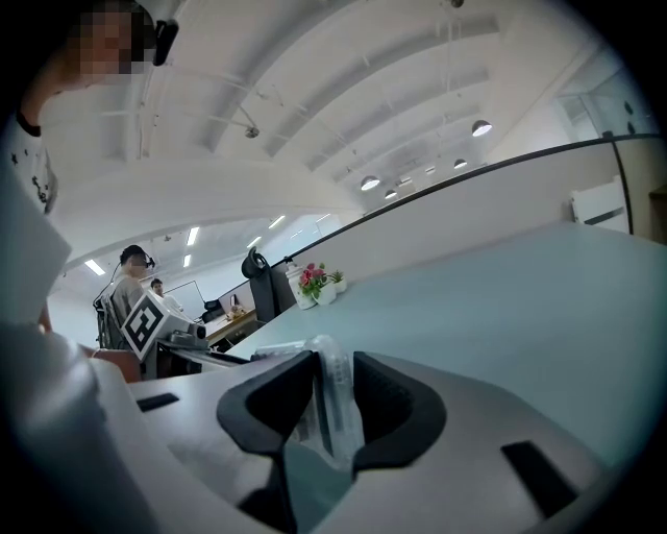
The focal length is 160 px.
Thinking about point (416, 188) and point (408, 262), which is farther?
point (416, 188)

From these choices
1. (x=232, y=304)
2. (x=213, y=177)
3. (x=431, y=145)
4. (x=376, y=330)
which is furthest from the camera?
(x=431, y=145)

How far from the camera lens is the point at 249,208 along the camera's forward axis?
2545mm

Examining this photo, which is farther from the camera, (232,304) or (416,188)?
(416,188)

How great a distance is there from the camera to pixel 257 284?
1008mm

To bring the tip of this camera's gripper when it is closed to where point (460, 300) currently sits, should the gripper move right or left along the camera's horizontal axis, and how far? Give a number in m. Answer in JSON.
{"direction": "right", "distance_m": 0.256}

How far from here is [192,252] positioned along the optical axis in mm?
4129

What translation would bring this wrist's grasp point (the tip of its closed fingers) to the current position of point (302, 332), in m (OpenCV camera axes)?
(-0.080, 0.119, 0.324)

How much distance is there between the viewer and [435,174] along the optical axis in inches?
180.56

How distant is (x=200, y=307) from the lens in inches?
113.34

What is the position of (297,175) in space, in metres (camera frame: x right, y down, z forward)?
(-0.918, -2.484, 3.631)

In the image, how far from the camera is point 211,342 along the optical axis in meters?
0.905

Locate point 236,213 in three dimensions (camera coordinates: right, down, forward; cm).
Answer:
(-164.4, -99.8, 232.9)

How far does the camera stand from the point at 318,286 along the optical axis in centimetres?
52.3

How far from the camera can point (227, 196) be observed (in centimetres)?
221.5

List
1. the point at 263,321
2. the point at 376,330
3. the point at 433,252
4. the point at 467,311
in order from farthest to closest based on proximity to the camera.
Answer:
the point at 263,321, the point at 433,252, the point at 376,330, the point at 467,311

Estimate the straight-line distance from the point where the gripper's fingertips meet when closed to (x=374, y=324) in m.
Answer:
0.247

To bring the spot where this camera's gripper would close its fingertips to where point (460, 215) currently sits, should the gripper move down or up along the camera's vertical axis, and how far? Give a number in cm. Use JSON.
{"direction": "up", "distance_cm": 24.8}

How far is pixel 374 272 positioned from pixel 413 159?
21.134 ft

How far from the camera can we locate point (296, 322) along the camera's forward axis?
0.519 metres

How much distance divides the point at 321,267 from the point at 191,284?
3931mm

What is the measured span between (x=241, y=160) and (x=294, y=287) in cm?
329.9

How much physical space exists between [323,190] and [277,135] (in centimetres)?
234.6

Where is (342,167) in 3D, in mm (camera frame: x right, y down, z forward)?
(290, -3316, 4437)

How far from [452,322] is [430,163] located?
266.05 inches

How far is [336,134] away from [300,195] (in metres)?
1.764

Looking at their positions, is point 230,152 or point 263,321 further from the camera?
point 230,152
